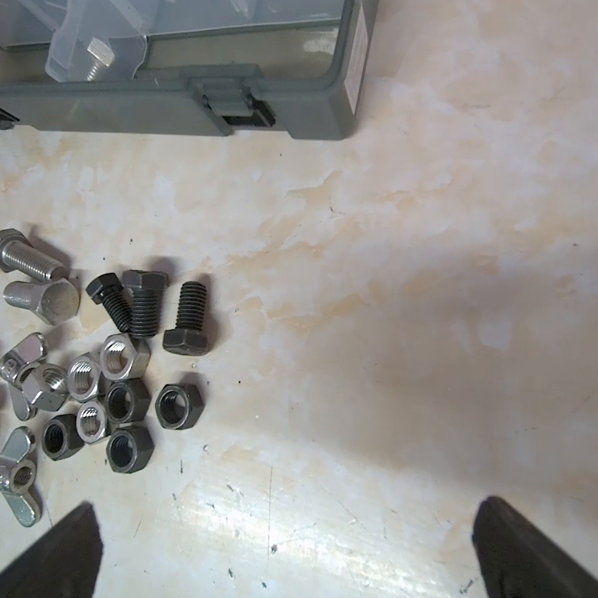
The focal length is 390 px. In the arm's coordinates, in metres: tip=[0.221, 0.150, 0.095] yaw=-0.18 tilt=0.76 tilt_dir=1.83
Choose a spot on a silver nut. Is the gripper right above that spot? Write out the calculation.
Silver nut: at (124, 354)
Spot straight below the gripper: (355, 460)
Gap right in the image ≈ -0.130 m
Gap up in the image ≈ 0.048 m
Image right, in the arm's axes = (cos(yaw), sin(yaw)) = (cos(-0.18), sin(-0.18)) = (0.984, -0.179)
Image up, in the arm's axes = (-sin(yaw), cos(yaw)) = (0.179, 0.984)
Move = gap right × image right + gap up × image up = -0.130 × (0.984, -0.179) + 0.048 × (0.179, 0.984) = (-0.119, 0.071) m
Goal = tip + move = (0.221, 0.150) + (-0.119, 0.071) = (0.102, 0.221) m
Length of the move = √((-0.119)² + 0.071²) = 0.139 m
Lined up (within 0.02 m)? 0.139 ≥ 0.02, so no
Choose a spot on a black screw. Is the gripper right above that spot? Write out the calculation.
Black screw: at (105, 287)
Spot straight below the gripper: (355, 460)
Gap right in the image ≈ -0.133 m
Gap up in the image ≈ 0.082 m
Image right, in the arm's axes = (cos(yaw), sin(yaw)) = (cos(-0.18), sin(-0.18)) = (0.984, -0.179)
Image up, in the arm's axes = (-sin(yaw), cos(yaw)) = (0.179, 0.984)
Move = gap right × image right + gap up × image up = -0.133 × (0.984, -0.179) + 0.082 × (0.179, 0.984) = (-0.116, 0.104) m
Goal = tip + move = (0.221, 0.150) + (-0.116, 0.104) = (0.105, 0.254) m
Length of the move = √((-0.116)² + 0.104²) = 0.156 m
Lined up (within 0.02 m)? 0.156 ≥ 0.02, so no
